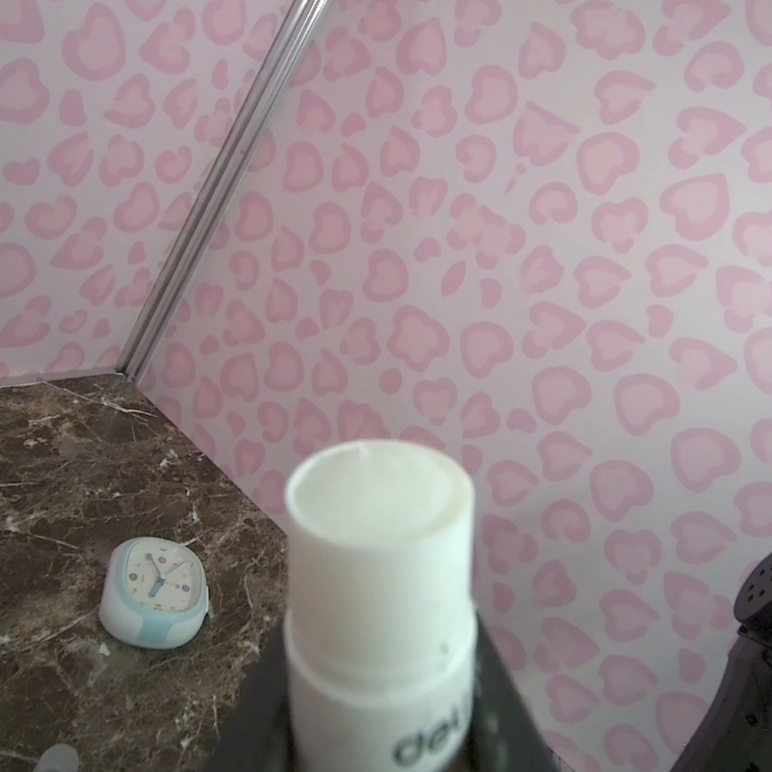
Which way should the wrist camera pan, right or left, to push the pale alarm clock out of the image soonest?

Right.

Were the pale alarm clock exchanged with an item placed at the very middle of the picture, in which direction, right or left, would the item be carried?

Left.

